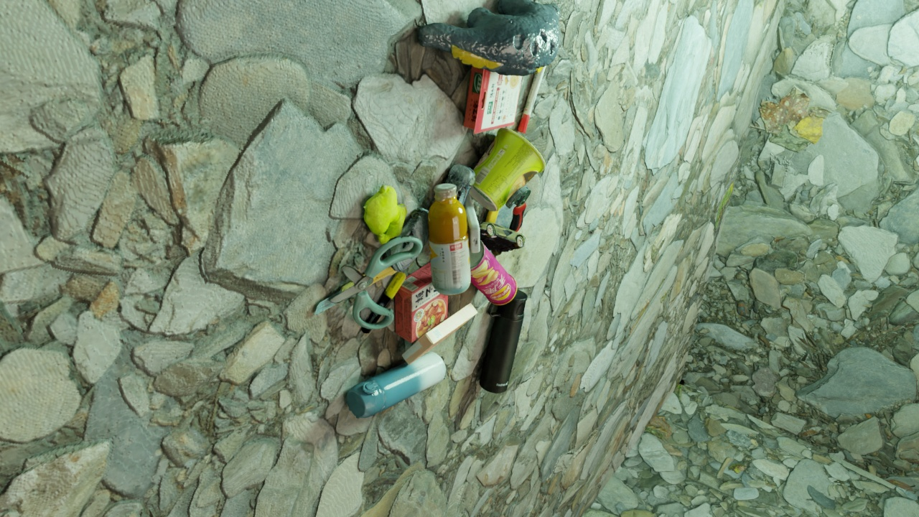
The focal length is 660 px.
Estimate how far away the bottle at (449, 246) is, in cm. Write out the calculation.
Opposite edges: (445, 182), (452, 295)
Actual span parallel to the image plane ≈ 19.1 cm
Span in pixels = √((452 - 445)² + (295 - 182)²) = 113 px
Depth = focal length × actual span / span in pixels = 660 × 19.1 / 113 = 111.6 cm
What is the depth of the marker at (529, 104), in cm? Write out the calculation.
Opposite edges: (541, 67), (520, 132)
Actual span parallel to the image plane ≈ 13.1 cm
Span in pixels = √((541 - 520)² + (132 - 67)²) = 68 px
Depth = focal length × actual span / span in pixels = 660 × 13.1 / 68 = 127.1 cm
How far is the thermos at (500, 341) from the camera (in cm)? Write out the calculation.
Opposite edges: (518, 289), (500, 393)
Actual span parallel to the image plane ≈ 24.0 cm
Span in pixels = √((518 - 500)² + (393 - 289)²) = 106 px
Depth = focal length × actual span / span in pixels = 660 × 24.0 / 106 = 149.4 cm
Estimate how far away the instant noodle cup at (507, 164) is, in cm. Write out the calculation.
Opposite edges: (473, 198), (530, 142)
Actual span parallel to the image plane ≈ 14.6 cm
Span in pixels = √((530 - 473)² + (198 - 142)²) = 80 px
Depth = focal length × actual span / span in pixels = 660 × 14.6 / 80 = 120.5 cm
